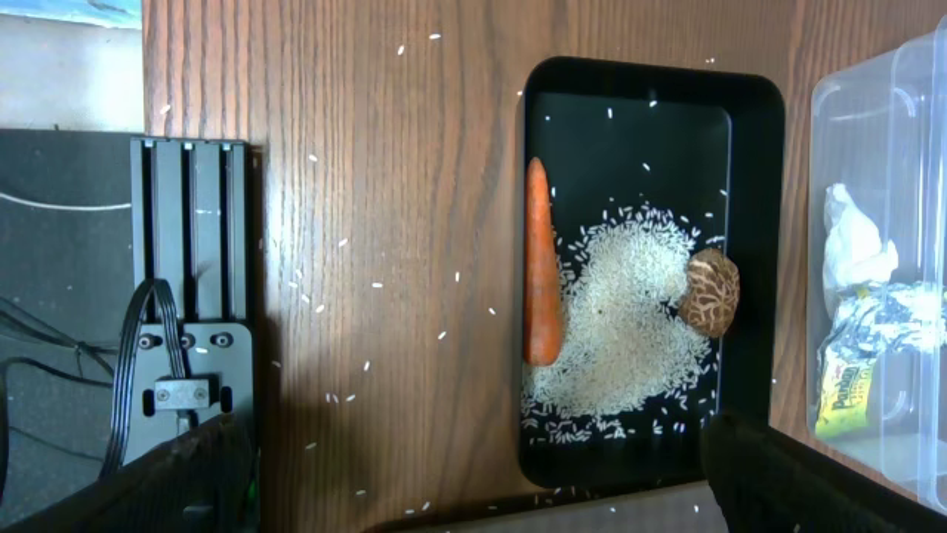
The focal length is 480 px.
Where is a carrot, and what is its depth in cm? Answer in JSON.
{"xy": [543, 305], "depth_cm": 30.9}
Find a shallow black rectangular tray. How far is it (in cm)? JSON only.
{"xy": [696, 123], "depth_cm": 34.8}
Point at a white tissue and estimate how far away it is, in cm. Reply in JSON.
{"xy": [860, 264], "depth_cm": 36.3}
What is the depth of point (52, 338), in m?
0.291
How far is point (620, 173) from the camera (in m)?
0.339
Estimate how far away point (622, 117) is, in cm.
33.6
